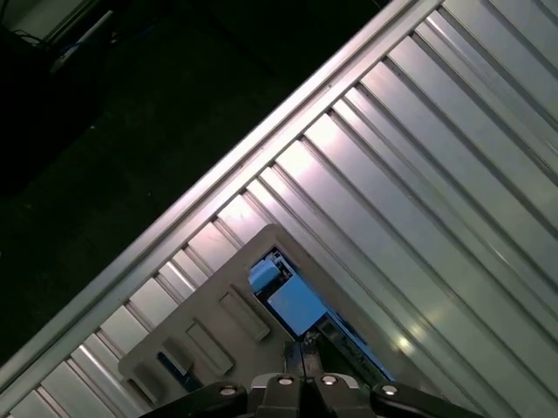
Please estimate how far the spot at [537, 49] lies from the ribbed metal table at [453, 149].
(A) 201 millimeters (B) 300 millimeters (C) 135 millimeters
(C)

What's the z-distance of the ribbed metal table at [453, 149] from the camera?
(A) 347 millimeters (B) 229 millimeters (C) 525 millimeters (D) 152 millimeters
(A)

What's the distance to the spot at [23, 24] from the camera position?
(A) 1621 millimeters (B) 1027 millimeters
(B)

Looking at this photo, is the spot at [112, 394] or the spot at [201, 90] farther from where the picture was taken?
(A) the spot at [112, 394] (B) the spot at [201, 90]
(B)

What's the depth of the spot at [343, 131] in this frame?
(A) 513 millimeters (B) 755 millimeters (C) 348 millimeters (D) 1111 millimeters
(C)

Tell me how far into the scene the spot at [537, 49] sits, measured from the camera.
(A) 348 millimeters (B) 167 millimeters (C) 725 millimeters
(A)

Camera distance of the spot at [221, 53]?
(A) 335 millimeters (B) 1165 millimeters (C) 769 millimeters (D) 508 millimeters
(B)

